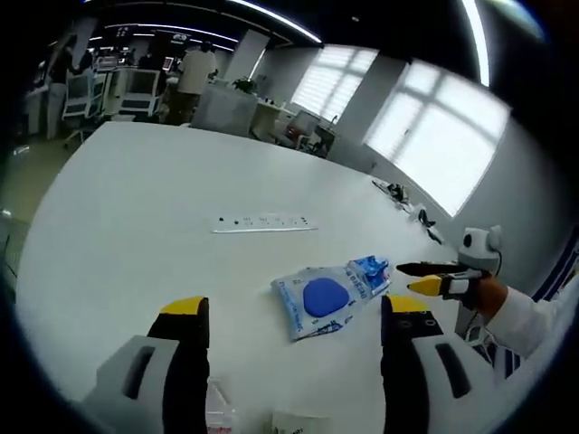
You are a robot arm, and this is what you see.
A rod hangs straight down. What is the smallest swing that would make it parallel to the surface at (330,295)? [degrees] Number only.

88

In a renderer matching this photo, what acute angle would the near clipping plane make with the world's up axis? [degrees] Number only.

32

